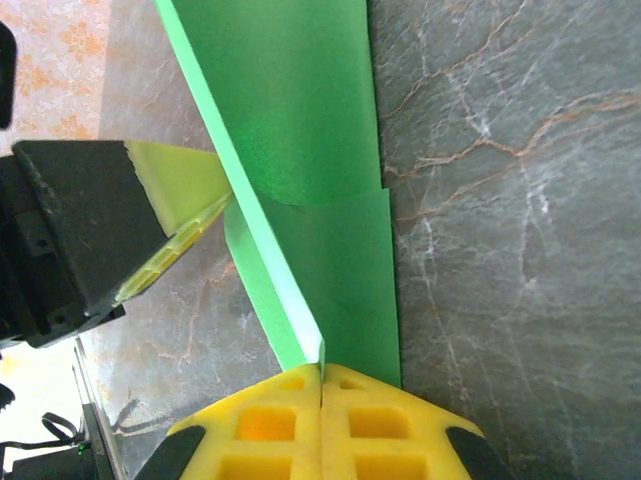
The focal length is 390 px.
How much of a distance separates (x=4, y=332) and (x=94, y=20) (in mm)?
668

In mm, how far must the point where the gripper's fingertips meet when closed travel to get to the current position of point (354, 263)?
30

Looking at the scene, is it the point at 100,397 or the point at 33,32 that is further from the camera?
the point at 33,32

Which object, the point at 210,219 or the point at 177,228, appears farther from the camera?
the point at 210,219

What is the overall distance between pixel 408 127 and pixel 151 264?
0.325 feet

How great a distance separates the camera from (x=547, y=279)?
0.065 meters

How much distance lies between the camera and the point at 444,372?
79 mm

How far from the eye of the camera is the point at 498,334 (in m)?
0.071

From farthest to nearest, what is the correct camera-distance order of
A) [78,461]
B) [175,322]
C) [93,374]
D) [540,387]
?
[93,374] > [78,461] > [175,322] > [540,387]

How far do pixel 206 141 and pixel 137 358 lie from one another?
0.180m

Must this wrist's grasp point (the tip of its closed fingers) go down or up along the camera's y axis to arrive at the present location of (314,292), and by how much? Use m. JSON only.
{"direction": "up", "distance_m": 0.021}

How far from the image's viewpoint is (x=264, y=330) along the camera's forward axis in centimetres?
14.0

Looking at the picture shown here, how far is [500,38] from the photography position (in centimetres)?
7.5

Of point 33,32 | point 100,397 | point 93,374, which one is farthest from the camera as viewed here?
point 33,32

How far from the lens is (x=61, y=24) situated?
1.939 feet

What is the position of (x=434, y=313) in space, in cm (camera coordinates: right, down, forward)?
(2.3, 1.6, 8.3)

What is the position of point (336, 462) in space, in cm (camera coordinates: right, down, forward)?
(0.2, 3.3, 5.6)

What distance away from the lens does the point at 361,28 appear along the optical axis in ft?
0.340

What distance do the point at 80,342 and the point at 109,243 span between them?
0.549 m

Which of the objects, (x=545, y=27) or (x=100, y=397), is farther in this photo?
(x=100, y=397)

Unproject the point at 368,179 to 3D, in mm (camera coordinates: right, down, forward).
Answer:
(11, -14, 97)

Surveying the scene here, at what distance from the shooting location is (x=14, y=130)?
563mm

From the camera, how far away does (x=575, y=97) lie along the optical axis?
6.3cm

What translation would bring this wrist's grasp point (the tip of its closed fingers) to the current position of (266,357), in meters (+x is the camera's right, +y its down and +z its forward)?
(-0.021, 0.007, 0.044)

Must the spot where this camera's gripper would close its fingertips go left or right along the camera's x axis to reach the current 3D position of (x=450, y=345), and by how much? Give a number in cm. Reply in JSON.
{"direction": "right", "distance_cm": 2.5}

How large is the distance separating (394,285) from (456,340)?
0.062 feet

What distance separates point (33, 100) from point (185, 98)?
1.629 ft
